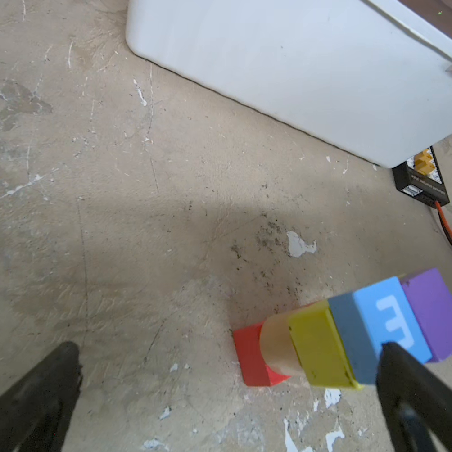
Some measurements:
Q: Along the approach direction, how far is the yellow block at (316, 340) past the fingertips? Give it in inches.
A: 1.0 inches
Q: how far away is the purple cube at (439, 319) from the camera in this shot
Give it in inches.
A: 5.0 inches
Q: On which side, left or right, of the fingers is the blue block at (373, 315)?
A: right
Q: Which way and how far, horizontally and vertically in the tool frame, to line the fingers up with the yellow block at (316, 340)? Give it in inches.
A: right by 1.5 inches, down by 0.9 inches
